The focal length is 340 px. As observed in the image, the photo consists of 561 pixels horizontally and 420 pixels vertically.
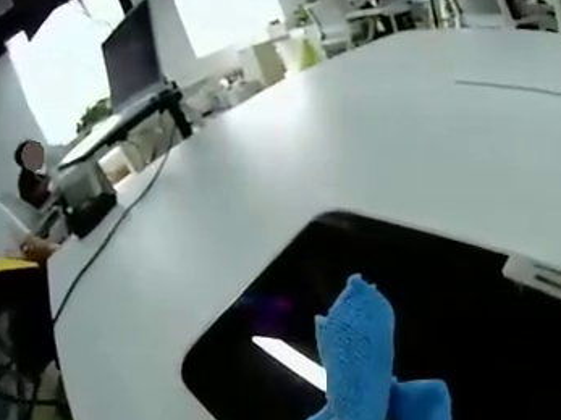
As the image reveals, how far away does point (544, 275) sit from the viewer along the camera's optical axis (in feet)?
0.437

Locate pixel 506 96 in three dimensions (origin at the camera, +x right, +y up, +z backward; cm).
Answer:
(26.1, 15.4, -33.3)

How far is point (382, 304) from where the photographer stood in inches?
4.52

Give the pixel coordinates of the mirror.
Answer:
[487, 348]

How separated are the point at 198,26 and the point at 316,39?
193.7cm

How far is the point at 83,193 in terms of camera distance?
6.528 ft

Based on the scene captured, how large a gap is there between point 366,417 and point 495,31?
3.325 feet

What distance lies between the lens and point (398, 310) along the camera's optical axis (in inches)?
6.19

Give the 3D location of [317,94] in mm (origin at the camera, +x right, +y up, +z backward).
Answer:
(57, 202, -569)

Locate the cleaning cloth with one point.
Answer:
(362, 411)

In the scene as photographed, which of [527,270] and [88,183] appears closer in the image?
[527,270]

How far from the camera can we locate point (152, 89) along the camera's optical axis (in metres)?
0.739

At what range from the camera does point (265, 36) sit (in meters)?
3.950

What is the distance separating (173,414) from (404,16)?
433.1 centimetres

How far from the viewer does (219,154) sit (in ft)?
1.616

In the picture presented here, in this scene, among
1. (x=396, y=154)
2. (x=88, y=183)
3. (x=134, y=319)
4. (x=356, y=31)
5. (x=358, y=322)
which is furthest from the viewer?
(x=356, y=31)

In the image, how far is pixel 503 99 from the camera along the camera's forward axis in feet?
1.076

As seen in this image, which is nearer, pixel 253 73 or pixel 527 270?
pixel 527 270

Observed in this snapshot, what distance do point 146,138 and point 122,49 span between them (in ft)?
1.252
